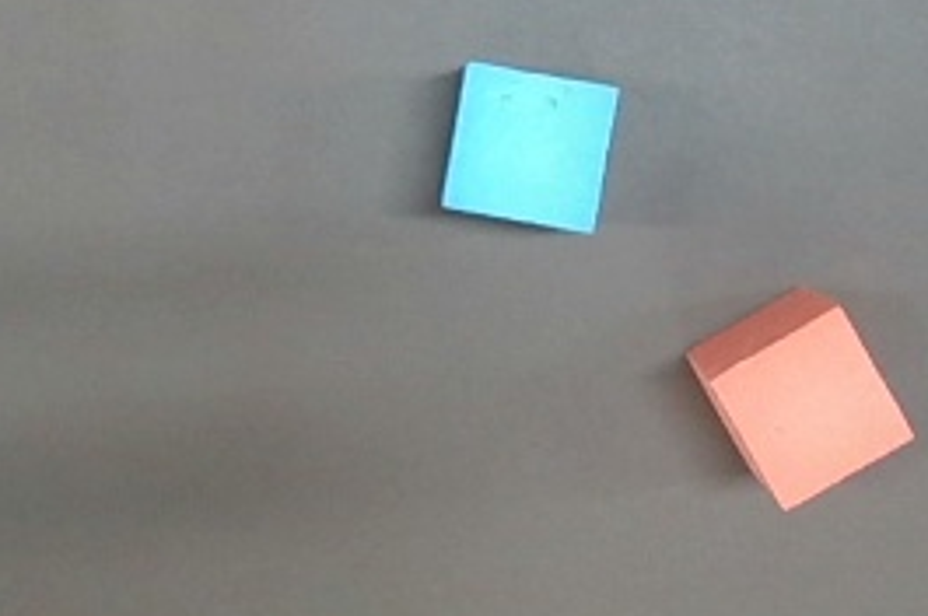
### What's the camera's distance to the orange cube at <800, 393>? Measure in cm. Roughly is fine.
54 centimeters.

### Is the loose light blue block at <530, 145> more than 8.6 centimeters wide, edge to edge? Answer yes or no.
No.

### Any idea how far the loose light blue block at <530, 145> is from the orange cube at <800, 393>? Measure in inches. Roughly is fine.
6 inches.

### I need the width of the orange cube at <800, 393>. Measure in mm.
64 millimeters.

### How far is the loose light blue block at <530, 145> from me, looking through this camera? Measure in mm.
537 millimeters.

